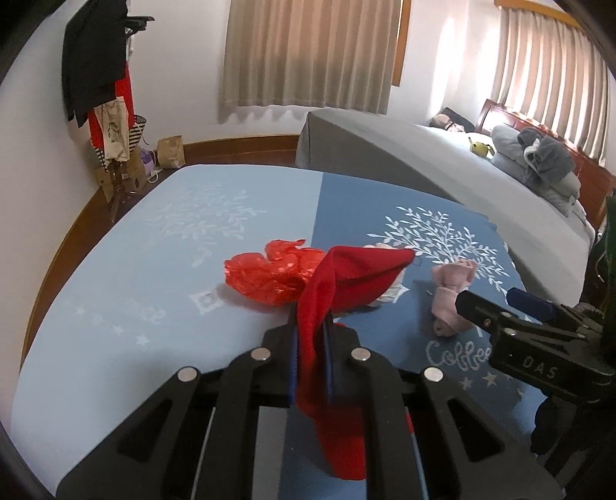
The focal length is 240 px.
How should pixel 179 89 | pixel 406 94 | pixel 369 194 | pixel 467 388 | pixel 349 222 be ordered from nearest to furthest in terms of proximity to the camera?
pixel 467 388 → pixel 349 222 → pixel 369 194 → pixel 179 89 → pixel 406 94

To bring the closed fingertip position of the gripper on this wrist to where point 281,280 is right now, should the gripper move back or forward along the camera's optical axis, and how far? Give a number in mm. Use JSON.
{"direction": "forward", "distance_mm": 30}

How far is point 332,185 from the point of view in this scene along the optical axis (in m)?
0.356

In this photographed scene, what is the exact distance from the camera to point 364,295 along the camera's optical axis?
150 millimetres

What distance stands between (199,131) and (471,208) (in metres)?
1.979

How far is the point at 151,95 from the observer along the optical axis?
4.031 ft

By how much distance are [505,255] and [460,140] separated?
71.16 inches

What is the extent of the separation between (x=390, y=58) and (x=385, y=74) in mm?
203

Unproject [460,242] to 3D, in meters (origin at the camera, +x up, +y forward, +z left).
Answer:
(0.014, 0.287, -0.213)

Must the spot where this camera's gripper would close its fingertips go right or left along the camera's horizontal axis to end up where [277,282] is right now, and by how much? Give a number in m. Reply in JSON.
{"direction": "left", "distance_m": 0.022}

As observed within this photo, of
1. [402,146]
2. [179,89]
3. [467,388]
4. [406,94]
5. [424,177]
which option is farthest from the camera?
[406,94]

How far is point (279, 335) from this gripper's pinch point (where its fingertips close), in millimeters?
46

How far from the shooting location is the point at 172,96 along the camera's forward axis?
132.5 centimetres

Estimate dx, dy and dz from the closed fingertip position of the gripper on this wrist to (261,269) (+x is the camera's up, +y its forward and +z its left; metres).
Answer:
(0.024, 0.028, 0.033)

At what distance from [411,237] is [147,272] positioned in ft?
1.007

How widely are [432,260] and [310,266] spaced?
0.529 ft

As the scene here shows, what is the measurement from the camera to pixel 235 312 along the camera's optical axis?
179 millimetres

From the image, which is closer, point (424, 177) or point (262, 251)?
point (262, 251)

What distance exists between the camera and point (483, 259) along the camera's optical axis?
265mm

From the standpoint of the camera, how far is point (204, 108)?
1.523 m

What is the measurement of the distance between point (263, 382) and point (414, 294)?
0.184m

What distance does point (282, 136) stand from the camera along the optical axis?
1.936 meters

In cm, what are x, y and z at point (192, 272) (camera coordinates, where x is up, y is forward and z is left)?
(-1.8, 20.4, 11.2)

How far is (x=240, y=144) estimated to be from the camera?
184.6cm

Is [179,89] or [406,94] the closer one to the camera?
[179,89]

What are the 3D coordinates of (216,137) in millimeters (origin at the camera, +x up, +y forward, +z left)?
(991, 1744, 802)

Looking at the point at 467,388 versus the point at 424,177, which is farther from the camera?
the point at 424,177
